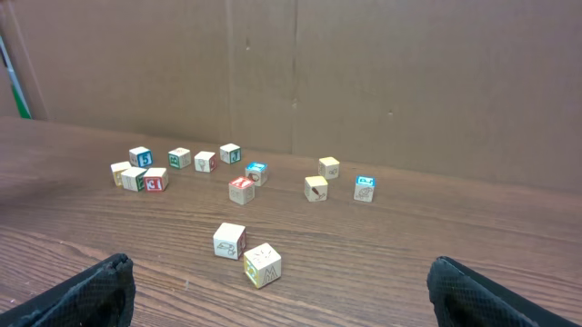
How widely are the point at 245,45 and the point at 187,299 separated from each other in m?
0.476

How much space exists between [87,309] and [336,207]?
16.37 inches

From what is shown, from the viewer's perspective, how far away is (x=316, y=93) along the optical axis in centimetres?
58.9

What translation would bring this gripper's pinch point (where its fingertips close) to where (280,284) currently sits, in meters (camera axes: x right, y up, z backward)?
(-0.008, -0.100, -0.229)

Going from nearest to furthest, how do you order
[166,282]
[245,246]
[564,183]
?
[166,282], [245,246], [564,183]

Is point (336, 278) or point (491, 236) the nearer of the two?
point (336, 278)

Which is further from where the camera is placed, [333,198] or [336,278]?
[333,198]

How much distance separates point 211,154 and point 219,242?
0.247 metres

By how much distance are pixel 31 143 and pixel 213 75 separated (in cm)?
45.9

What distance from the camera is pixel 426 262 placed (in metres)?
0.359

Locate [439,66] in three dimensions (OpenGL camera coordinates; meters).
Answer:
(0.261, 0.165, -0.506)

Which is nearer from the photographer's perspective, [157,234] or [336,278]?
[336,278]

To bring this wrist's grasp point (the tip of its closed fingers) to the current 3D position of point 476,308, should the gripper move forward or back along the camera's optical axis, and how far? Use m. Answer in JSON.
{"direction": "back", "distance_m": 0.023}

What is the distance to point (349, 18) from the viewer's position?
1.701 feet

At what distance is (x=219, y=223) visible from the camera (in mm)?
420

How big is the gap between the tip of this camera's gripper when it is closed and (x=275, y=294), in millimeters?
241

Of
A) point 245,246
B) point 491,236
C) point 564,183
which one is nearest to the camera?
point 245,246

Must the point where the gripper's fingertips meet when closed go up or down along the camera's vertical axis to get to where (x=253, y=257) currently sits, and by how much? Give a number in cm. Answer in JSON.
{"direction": "down", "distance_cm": 6.8}

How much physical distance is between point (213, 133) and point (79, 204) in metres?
0.319

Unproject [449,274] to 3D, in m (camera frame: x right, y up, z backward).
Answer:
(0.046, -0.032, -0.083)

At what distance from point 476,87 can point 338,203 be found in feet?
1.021

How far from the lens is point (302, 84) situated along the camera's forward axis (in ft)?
1.934

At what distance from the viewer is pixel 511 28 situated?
456 millimetres

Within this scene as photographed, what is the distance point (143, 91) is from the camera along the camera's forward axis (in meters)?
0.726

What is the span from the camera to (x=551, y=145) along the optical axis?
1.652ft

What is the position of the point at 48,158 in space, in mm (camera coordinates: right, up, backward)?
(-496, 8, -604)

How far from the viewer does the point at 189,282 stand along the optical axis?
12.72 inches
